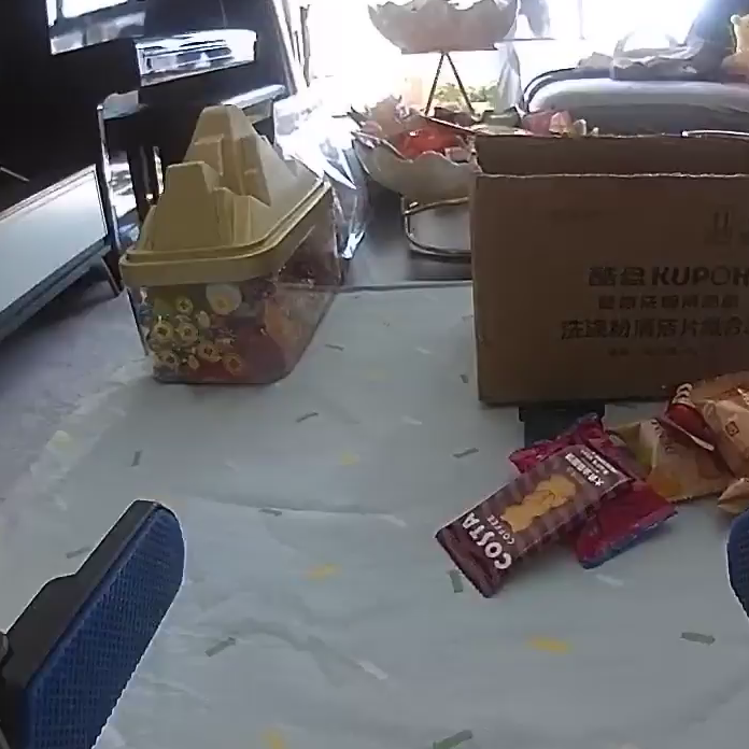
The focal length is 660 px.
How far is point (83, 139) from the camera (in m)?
1.594
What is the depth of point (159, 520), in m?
0.099
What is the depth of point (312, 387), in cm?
45.6
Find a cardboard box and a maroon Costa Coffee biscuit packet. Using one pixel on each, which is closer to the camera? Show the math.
Cardboard box: at (633, 264), depth ~ 37.6 cm
Maroon Costa Coffee biscuit packet: at (561, 488), depth ~ 30.9 cm
Depths: 30.9 < 37.6
Closer to the camera: maroon Costa Coffee biscuit packet
